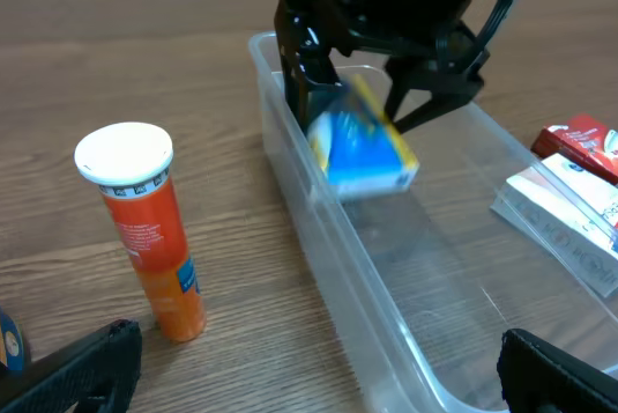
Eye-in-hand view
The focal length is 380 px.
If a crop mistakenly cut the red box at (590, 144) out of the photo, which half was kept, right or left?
left

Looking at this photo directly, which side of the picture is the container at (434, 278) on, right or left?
right

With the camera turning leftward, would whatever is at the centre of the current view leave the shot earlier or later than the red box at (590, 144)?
later

